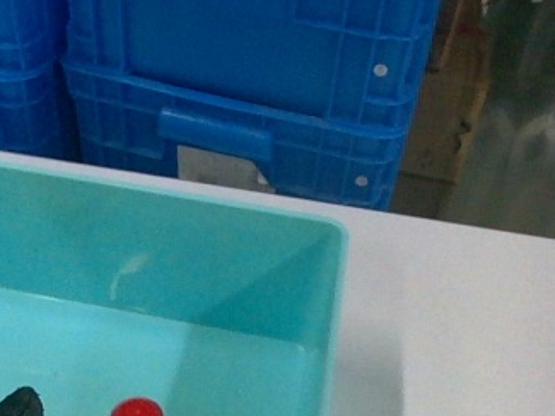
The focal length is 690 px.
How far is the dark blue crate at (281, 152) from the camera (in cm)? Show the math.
Real size ≈ 30.6 cm
Edge pixels: (77, 113), (397, 175)
Size in the image = √((397 - 77)² + (175 - 113)²) = 326 px
Depth = focal length · real size / size in the image = 690 · 30.6 / 326 = 64.8 cm
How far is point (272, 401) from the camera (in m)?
0.411
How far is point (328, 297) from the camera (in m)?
0.380
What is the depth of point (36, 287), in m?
0.457
